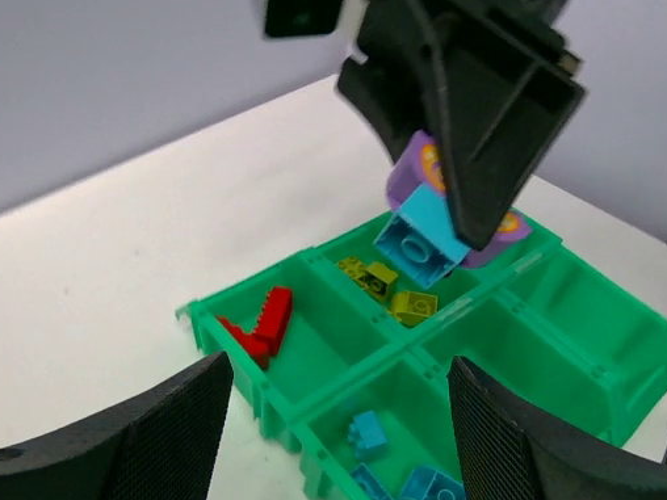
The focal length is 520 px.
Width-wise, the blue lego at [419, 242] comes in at 32 millimeters.
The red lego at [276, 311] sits 488 millimeters from the camera.
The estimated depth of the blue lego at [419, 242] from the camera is 205 millimeters.
